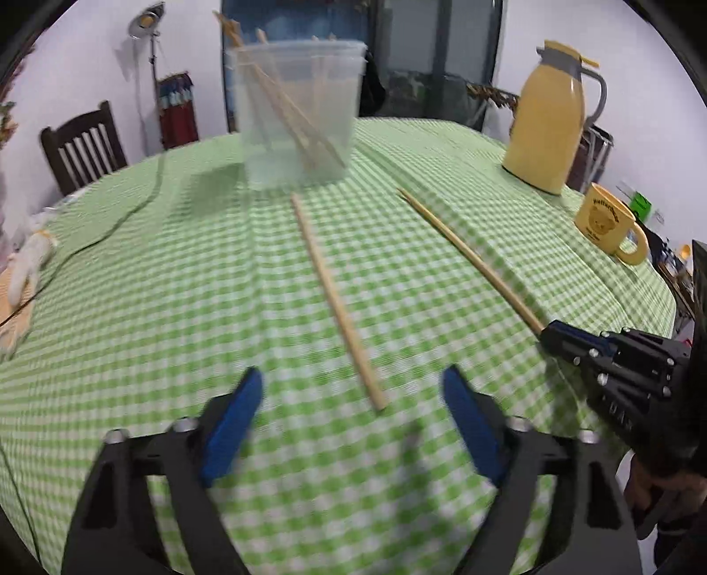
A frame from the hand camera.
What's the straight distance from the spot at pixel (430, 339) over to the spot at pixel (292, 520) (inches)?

~5.2 in

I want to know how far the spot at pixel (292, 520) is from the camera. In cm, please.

Depth: 9.4 cm.

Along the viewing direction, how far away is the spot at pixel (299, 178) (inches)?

I'd say 11.9 in.

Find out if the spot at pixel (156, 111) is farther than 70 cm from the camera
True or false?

True

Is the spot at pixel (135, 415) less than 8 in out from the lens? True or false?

True

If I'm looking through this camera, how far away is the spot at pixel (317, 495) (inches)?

Around 4.1 in.

